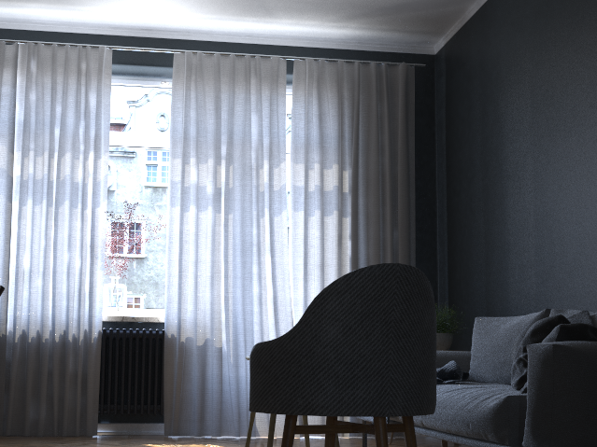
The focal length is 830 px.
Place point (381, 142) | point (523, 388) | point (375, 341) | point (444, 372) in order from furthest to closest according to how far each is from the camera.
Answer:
point (381, 142) → point (444, 372) → point (523, 388) → point (375, 341)

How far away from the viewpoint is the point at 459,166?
6.07 m

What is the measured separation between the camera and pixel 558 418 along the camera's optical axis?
2.78 m

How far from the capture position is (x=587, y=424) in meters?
2.76

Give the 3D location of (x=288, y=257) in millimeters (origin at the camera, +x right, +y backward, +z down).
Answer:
(-76, -5991, 244)

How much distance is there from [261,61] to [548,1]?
7.10ft

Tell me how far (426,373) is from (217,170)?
11.9 ft

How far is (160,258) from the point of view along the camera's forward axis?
244 inches

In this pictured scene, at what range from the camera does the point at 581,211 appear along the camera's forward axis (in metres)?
4.38

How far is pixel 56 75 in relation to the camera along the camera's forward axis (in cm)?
589

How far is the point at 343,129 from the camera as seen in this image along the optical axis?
6.19 meters

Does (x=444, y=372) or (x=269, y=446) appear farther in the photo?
(x=444, y=372)

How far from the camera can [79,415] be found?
5506 millimetres

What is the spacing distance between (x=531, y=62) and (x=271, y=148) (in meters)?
1.91

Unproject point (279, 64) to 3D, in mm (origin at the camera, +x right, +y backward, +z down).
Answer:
(-142, -6208, -1174)

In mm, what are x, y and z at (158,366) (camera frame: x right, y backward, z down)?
(-1007, -5865, 1028)

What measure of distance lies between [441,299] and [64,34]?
3.44 m

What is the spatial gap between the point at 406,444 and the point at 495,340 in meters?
1.80

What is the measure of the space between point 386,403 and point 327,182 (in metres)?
3.74

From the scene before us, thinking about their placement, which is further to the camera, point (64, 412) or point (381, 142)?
point (381, 142)

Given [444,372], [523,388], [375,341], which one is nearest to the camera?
[375,341]

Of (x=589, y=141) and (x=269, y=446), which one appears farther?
(x=589, y=141)

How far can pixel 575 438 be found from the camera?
109 inches
